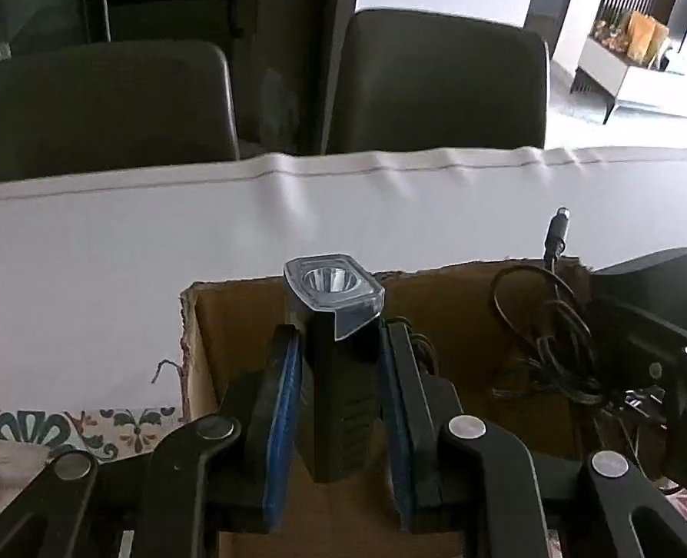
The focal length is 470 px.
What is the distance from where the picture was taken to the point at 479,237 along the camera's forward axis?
19.40 inches

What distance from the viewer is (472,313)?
0.936 ft

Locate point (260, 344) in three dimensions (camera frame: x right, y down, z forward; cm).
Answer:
(-4.7, 3.8, 26.5)

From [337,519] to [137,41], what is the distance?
54.5 cm

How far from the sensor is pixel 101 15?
107.1 cm

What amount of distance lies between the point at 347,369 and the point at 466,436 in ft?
0.155

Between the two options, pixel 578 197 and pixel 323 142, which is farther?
pixel 323 142

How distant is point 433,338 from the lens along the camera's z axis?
0.958ft

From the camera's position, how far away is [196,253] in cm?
43.6

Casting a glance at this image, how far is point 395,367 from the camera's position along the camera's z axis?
102 millimetres

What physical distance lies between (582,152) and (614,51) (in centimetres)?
209.2

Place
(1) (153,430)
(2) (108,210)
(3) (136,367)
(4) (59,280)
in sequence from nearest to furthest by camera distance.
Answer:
(1) (153,430) < (3) (136,367) < (4) (59,280) < (2) (108,210)

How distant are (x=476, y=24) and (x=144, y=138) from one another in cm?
55.0

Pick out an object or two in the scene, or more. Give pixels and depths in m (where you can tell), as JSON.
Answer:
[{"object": "adapter", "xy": [569, 347]}, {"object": "black flashlight", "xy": [337, 351], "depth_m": 0.116}, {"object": "open cardboard box", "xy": [207, 359]}, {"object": "white sheet", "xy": [268, 228], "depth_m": 0.468}]

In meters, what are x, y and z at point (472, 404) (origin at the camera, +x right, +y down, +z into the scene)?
(0.091, 0.090, 0.319)

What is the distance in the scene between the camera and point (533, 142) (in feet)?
2.527

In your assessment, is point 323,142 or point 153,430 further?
point 323,142

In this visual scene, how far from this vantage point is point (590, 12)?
2170 mm
